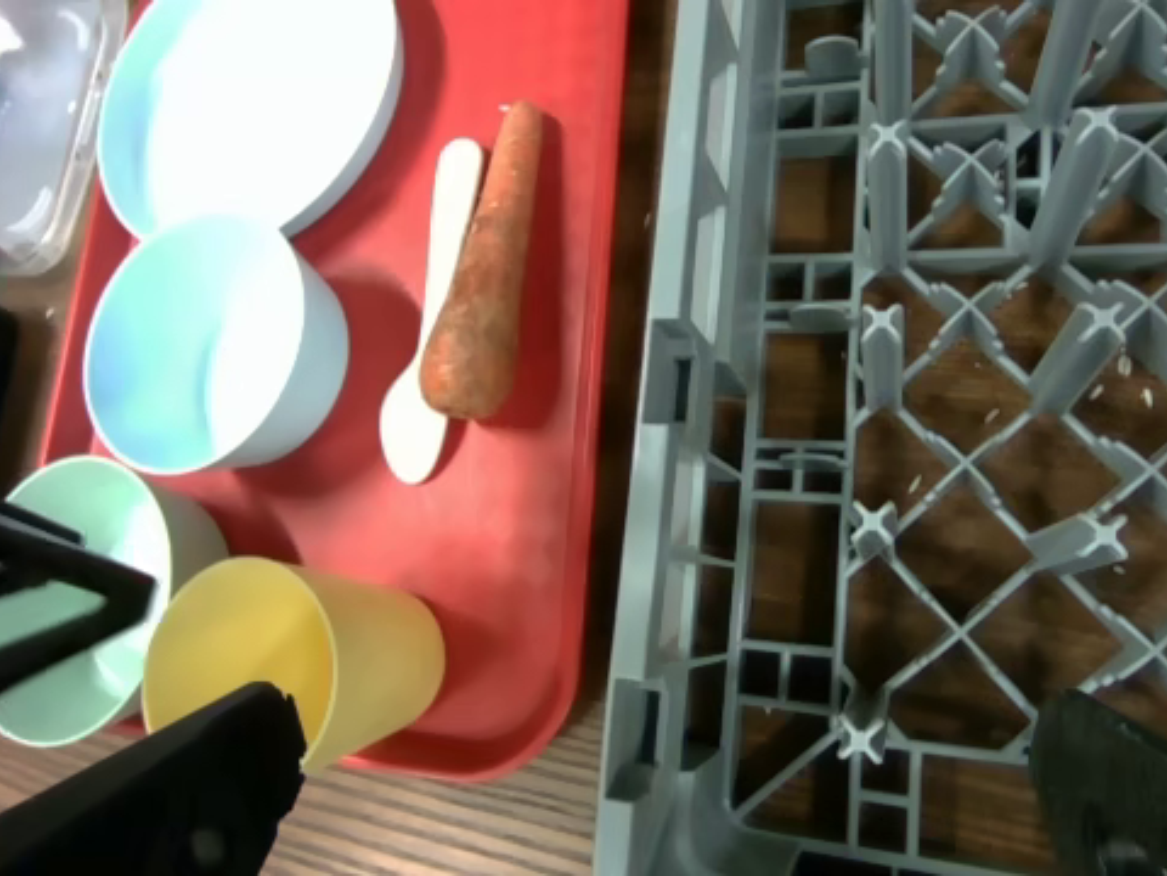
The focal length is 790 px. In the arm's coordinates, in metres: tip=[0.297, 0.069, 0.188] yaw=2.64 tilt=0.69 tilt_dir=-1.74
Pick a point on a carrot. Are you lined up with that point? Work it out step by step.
Carrot: pixel (487, 268)
Where the gripper would land, going straight down: (803, 653)
Offset right in the image ≈ -0.120 m
Offset up in the image ≈ 0.146 m
Image right, in the arm's axes = (cos(yaw), sin(yaw)) = (cos(2.64), sin(2.64)) = (-0.877, 0.481)
Image up, in the arm's axes = (-sin(yaw), cos(yaw)) = (-0.481, -0.877)
Move = offset right × image right + offset up × image up = -0.120 × (-0.877, 0.481) + 0.146 × (-0.481, -0.877) = (0.035, -0.186) m
New position = tip + move = (0.297, 0.069) + (0.035, -0.186) = (0.332, -0.117) m
Distance to move = √(0.035² + (-0.186)²) = 0.189 m
Lined up (within 0.02 m)? 0.189 ≥ 0.02, so no
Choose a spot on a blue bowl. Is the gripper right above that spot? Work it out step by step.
Blue bowl: pixel (210, 341)
Where the gripper would land, going straight down: (803, 653)
Offset right in the image ≈ -0.284 m
Offset up in the image ≈ 0.139 m
Image right, in the arm's axes = (cos(yaw), sin(yaw)) = (cos(2.64), sin(2.64)) = (-0.877, 0.481)
Image up, in the arm's axes = (-sin(yaw), cos(yaw)) = (-0.481, -0.877)
Move = offset right × image right + offset up × image up = -0.284 × (-0.877, 0.481) + 0.139 × (-0.481, -0.877) = (0.182, -0.259) m
New position = tip + move = (0.297, 0.069) + (0.182, -0.259) = (0.479, -0.190) m
Distance to move = √(0.182² + (-0.259)²) = 0.317 m
Lined up (within 0.02 m)? 0.317 ≥ 0.02, so no
